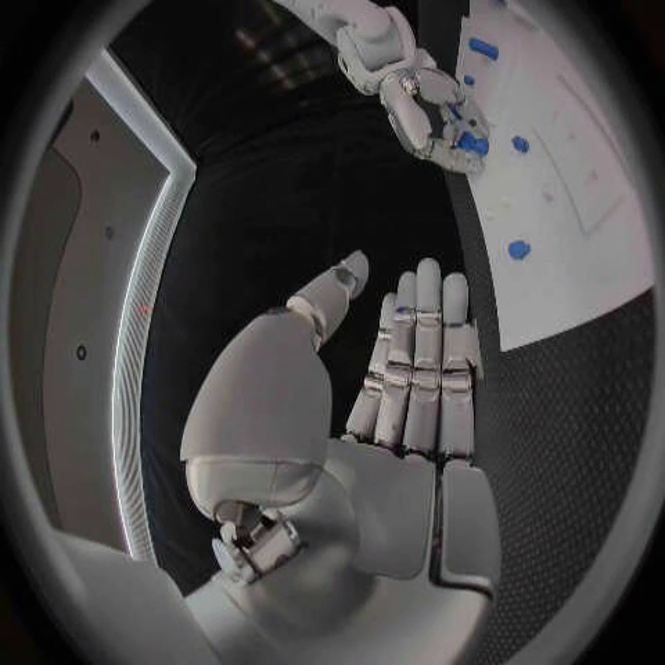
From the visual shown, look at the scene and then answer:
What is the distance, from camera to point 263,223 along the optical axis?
875mm

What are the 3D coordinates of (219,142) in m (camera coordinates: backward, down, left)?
(-1.120, -1.305, 1.016)

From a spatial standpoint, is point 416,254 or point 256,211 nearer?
point 416,254

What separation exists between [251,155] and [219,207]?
394 millimetres

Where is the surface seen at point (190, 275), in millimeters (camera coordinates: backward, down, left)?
(-933, -273, 902)

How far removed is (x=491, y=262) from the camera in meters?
0.221

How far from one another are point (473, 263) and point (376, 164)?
78.1cm

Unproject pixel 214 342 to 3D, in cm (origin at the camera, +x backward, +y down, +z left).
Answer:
(-78.7, 4.8, 58.7)

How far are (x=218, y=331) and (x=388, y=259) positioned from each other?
0.804 metres

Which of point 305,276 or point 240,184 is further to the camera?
point 240,184

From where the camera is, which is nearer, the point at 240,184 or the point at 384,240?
the point at 384,240

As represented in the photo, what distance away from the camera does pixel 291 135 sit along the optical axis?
1.015 metres

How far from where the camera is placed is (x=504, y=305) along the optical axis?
0.642 ft

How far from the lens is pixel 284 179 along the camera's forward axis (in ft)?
3.016

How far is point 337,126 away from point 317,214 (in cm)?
63.6

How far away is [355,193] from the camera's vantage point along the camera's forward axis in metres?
0.798

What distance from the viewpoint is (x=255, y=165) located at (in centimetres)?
101.7

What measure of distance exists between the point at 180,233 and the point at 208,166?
0.595m

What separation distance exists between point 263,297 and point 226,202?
71.8cm

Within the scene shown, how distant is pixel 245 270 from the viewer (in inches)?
32.84

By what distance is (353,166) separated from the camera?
2.751 feet
